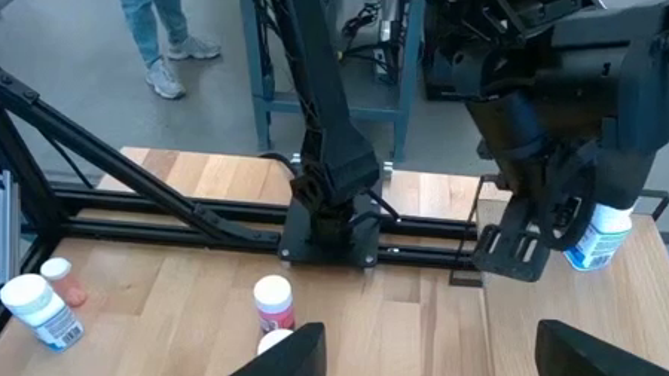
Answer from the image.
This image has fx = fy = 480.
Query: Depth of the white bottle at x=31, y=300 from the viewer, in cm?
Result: 46.7 cm.
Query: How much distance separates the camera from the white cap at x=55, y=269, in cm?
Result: 51.8 cm.
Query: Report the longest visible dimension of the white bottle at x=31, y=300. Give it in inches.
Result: 3.5 in.
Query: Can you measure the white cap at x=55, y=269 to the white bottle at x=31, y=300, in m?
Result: 0.060 m.
